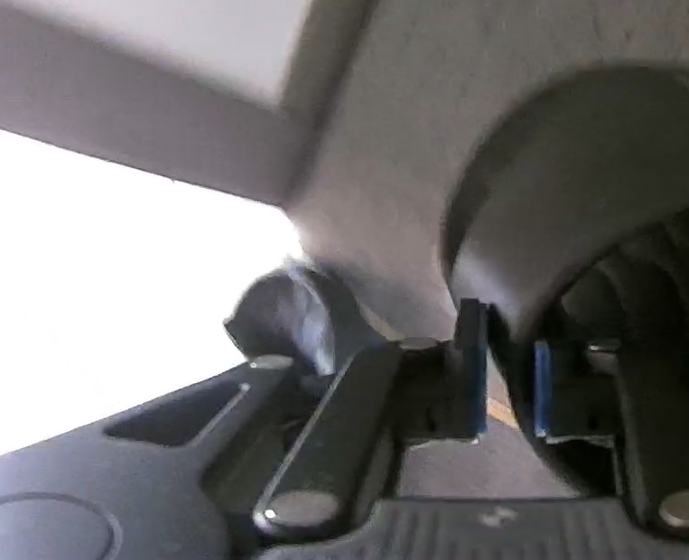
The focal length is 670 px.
Which of the two, the spot at pixel <334, 228> or the spot at pixel <235, 1>, is further from the camera?
Of the two, the spot at pixel <334, 228> and the spot at pixel <235, 1>, the farther is the spot at pixel <334, 228>.
Which of the two, the spot at pixel <388, 99> or the spot at pixel <213, 238>, is further from the camera?
Of the two, the spot at pixel <388, 99> and the spot at pixel <213, 238>, the farther is the spot at pixel <213, 238>.
Work out how far the spot at pixel <487, 97> is from the camera's viewpoint. Answer in cm.
Along the camera's viewing axis, the spot at pixel <487, 97> is 36.1cm out.
